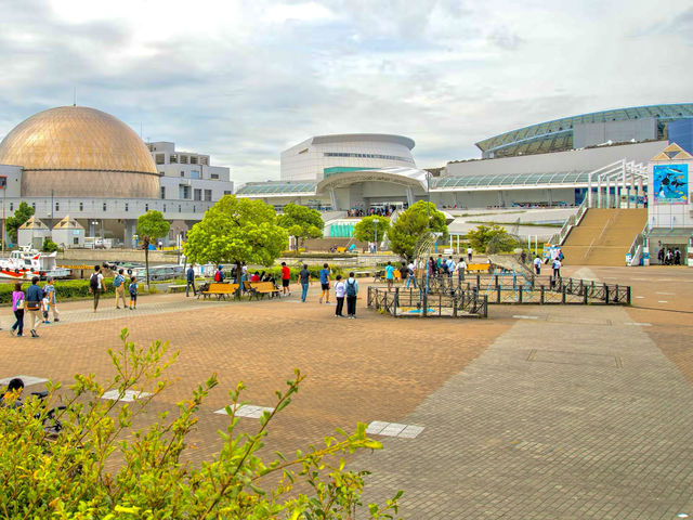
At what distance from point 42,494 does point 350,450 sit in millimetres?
1772

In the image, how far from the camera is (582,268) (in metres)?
42.7

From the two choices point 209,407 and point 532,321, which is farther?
point 532,321

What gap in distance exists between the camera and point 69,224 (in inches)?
2926

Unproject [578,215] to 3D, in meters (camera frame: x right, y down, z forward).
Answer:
(22.08, -4.27, 59.94)

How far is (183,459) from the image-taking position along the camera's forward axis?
704 centimetres

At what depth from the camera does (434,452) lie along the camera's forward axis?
24.1 feet

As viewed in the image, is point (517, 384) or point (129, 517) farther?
point (517, 384)

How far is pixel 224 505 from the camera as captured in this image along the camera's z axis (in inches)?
129

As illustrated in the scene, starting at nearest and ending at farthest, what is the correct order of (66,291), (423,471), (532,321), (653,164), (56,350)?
(423,471)
(56,350)
(532,321)
(66,291)
(653,164)

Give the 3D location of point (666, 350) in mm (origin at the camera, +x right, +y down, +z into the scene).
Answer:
(6896, 1949, 13586)

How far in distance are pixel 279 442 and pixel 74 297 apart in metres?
20.7

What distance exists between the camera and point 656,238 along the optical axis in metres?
46.9

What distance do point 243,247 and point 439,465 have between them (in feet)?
59.4

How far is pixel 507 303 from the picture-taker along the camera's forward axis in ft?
74.4

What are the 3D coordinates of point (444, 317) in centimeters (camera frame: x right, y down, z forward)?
(295, 175, 1900)

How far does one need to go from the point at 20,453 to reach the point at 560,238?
53864 millimetres

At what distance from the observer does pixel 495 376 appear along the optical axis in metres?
11.1

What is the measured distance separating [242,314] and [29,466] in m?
16.1

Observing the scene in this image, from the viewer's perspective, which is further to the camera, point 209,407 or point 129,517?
point 209,407

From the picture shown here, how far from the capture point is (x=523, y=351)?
43.7 feet

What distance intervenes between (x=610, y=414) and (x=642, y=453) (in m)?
1.58

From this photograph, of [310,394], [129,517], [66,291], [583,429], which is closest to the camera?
[129,517]
